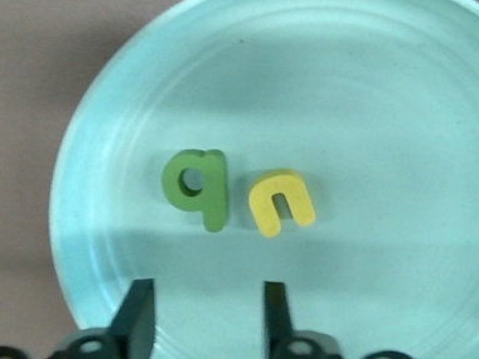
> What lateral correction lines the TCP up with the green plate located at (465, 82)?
92mm right, roughly.
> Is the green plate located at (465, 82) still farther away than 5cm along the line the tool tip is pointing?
no
